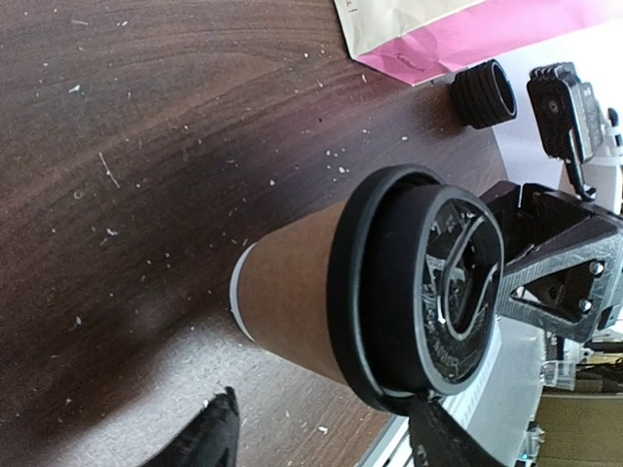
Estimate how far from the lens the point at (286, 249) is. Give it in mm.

I'd say 115 mm.

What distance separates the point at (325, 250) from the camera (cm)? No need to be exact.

10 cm or so.

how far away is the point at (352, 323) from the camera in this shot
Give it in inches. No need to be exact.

The depth is 3 in.

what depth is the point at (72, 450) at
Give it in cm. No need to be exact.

Roughly 9 cm.

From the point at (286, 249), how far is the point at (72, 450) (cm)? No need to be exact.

My estimate is 13 cm.

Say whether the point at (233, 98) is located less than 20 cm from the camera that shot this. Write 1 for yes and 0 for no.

1

